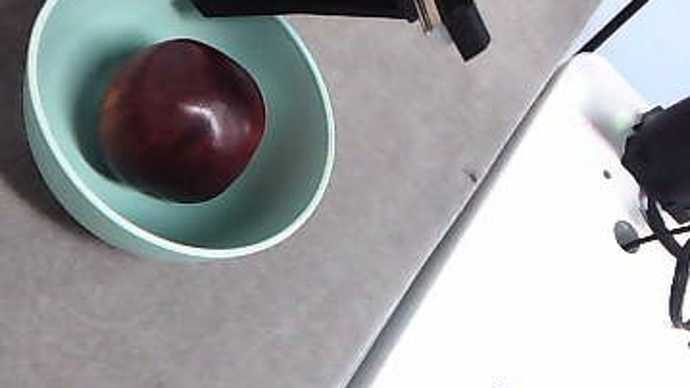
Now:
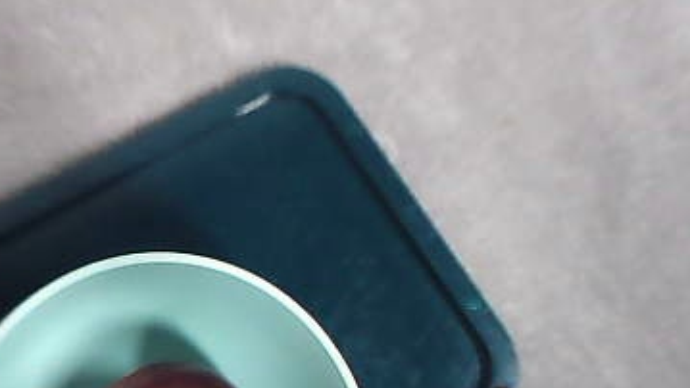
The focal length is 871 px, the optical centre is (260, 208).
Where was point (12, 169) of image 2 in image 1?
out of view
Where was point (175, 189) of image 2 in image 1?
out of view
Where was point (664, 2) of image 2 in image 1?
out of view
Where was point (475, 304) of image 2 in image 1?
out of view
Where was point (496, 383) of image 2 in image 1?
out of view
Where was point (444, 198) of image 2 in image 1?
out of view
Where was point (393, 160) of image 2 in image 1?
out of view
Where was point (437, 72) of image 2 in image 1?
out of view
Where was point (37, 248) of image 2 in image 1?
out of view
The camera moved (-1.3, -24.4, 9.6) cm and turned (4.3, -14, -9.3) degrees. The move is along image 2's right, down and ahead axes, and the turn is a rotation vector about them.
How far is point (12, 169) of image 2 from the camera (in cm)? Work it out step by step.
In image 1: out of view, so can't triangulate
Depth by eye ≈ 30.7 cm
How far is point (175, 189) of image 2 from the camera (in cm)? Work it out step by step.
In image 1: out of view, so can't triangulate
Depth by eye ≈ 32.2 cm
